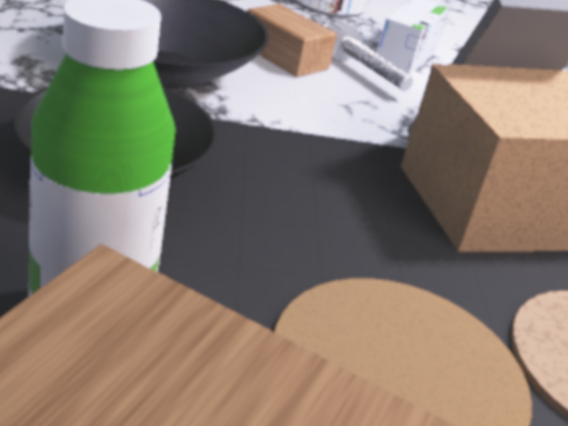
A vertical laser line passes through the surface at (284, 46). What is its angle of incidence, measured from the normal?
Approximately 90°

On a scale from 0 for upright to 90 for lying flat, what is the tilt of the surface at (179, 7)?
Approximately 42°

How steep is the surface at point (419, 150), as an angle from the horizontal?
Approximately 90°

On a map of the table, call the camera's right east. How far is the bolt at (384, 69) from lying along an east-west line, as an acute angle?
Approximately 55°

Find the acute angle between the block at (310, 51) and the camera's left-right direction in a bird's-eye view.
Approximately 47°

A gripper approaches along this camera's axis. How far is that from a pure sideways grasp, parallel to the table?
Approximately 34°

